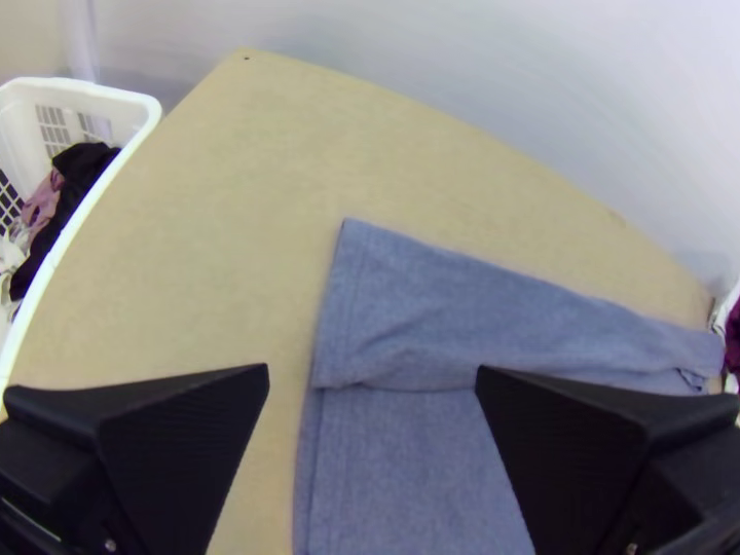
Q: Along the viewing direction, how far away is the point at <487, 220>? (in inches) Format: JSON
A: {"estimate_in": 13.8}
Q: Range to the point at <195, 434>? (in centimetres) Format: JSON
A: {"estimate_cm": 6.4}
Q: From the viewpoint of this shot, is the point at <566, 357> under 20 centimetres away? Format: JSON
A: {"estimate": false}
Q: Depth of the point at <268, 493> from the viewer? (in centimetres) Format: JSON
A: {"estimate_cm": 19.4}
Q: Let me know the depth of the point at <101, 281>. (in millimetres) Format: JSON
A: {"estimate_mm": 218}
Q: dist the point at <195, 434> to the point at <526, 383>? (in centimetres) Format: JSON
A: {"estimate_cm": 7.8}
